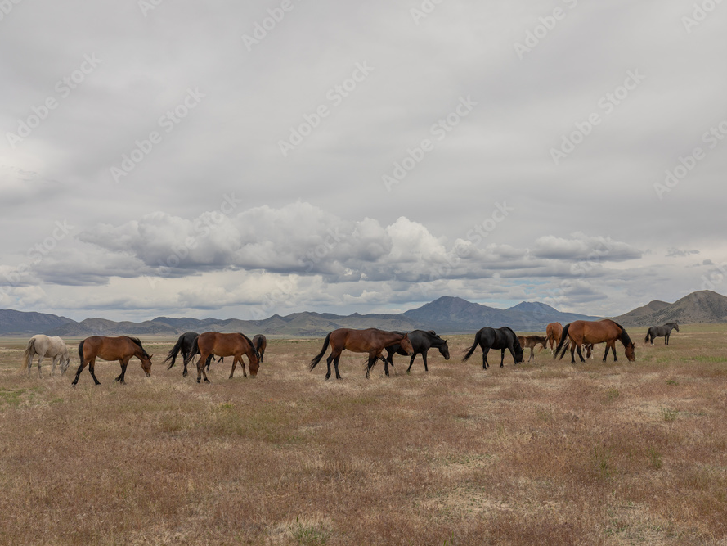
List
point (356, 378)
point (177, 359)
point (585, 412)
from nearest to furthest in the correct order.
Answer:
point (585, 412), point (356, 378), point (177, 359)

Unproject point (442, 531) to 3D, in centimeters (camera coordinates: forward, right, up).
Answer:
(627, 109, -360)

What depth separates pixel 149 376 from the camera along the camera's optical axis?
2364 centimetres

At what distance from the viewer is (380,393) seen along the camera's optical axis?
711 inches

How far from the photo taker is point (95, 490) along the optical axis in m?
7.94

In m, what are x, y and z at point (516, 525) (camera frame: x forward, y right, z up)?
(6.36, 2.16, -3.57)

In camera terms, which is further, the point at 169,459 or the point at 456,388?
the point at 456,388

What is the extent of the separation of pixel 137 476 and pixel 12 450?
393 centimetres

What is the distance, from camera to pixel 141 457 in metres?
9.82

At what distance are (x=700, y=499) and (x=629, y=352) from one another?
2313cm

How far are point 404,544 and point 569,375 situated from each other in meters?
19.1

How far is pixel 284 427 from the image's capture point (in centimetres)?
1261

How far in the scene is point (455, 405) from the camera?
15.0 meters

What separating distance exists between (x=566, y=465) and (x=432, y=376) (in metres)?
14.3

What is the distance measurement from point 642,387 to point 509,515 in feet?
45.9

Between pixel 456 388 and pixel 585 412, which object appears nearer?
pixel 585 412

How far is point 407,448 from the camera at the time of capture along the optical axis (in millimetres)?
10374

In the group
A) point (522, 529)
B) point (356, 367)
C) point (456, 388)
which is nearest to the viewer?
point (522, 529)

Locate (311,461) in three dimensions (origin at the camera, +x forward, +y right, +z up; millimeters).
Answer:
(9410, -1078, -3907)

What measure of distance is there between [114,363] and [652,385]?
33328 mm

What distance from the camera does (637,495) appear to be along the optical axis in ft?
24.4

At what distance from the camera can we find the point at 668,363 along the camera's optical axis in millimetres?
25503
